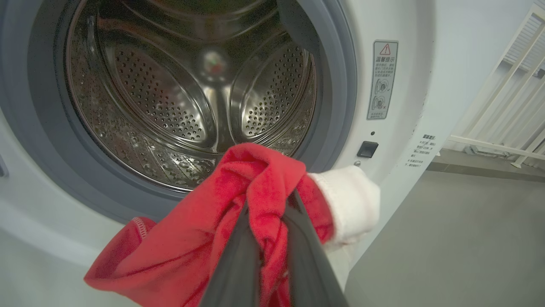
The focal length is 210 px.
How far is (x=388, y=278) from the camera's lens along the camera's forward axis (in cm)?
70.2

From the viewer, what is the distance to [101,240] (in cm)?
29.0

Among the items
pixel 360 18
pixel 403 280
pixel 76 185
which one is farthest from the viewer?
pixel 403 280

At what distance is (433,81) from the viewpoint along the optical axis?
189 millimetres

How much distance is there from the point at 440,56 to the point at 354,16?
8.9cm

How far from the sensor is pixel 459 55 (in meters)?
0.18

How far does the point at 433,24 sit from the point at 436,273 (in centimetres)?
98.0

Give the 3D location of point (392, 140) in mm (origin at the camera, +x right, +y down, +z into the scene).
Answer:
(136, -27, 234)

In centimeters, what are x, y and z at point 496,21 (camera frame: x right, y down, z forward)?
(18.8, -11.9, 15.9)

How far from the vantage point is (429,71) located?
0.599 feet

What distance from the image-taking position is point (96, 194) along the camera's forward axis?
24.2cm

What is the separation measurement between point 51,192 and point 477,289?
1309 mm

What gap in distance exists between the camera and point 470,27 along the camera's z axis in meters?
0.16

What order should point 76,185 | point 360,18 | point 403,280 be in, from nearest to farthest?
point 360,18 < point 76,185 < point 403,280

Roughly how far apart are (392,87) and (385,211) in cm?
18.5

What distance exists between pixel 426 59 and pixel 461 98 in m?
0.07

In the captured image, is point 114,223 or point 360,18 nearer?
point 360,18

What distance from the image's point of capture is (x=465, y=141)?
135.0 centimetres

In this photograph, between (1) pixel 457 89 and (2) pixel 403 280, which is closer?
(1) pixel 457 89

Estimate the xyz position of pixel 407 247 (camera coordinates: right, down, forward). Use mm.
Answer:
(573, 358, 862)

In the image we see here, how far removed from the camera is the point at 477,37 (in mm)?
168

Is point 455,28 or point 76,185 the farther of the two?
point 76,185

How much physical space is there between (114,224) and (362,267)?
73.3 cm
